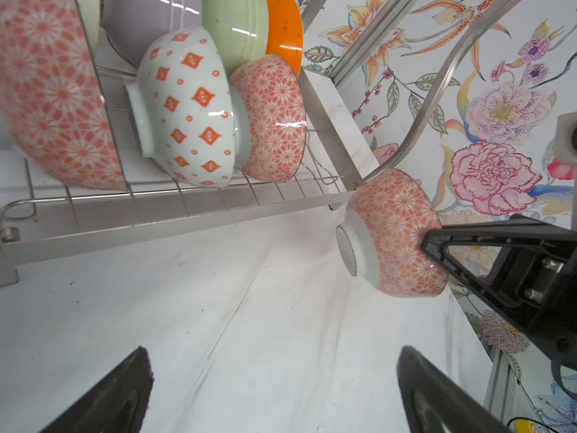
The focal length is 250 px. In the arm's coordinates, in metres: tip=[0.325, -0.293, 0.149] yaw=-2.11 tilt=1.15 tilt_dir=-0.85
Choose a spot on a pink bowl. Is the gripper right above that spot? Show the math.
Pink bowl: at (35, 58)
Where the gripper would land: (167, 383)
Gap right in the image: about -0.114 m
Gap up in the image: about 0.107 m
Image right, in the arm's axes = (cos(yaw), sin(yaw)) = (cos(-2.11), sin(-2.11)) = (-0.513, -0.858)
Image up, in the arm's axes = (-sin(yaw), cos(yaw)) = (0.858, -0.513)
Move = gap right * image right + gap up * image up = -0.114 * (-0.513, -0.858) + 0.107 * (0.858, -0.513) = (0.150, 0.043) m
New position = tip + move = (0.325, -0.293) + (0.150, 0.043) = (0.475, -0.250) m
Length of the move = sqrt(0.150^2 + 0.043^2) = 0.156 m
Lined up (within 0.02 m)? 0.156 >= 0.02, so no
